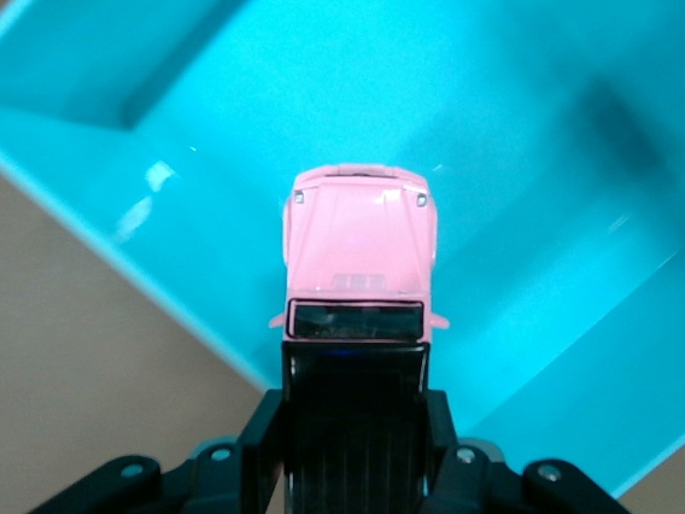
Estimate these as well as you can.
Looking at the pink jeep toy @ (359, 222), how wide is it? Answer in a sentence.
The pink jeep toy @ (359, 222) is approximately 4.9 cm in width.
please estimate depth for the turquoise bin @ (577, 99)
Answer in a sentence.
The turquoise bin @ (577, 99) appears at a camera distance of 27.0 cm.
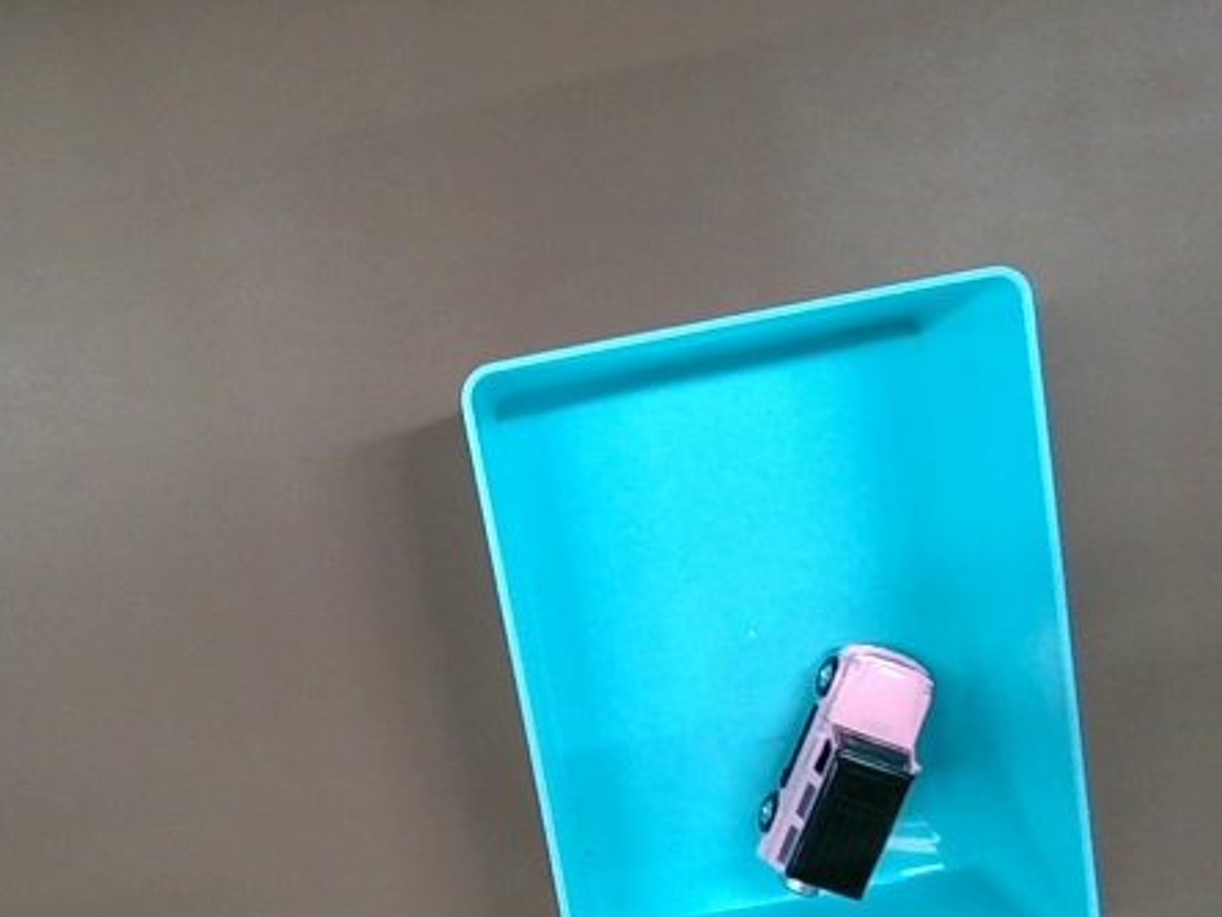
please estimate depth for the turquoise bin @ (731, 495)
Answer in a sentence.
The turquoise bin @ (731, 495) appears at a camera distance of 54.6 cm.
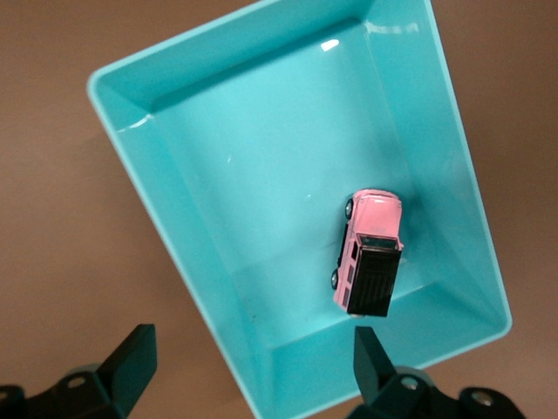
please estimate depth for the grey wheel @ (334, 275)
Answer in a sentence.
The grey wheel @ (334, 275) appears at a camera distance of 32.9 cm.
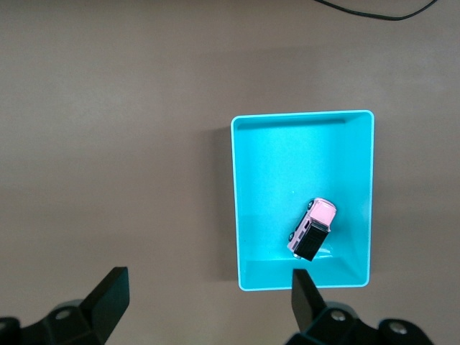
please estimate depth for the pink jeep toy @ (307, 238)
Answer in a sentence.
The pink jeep toy @ (307, 238) appears at a camera distance of 53.3 cm.
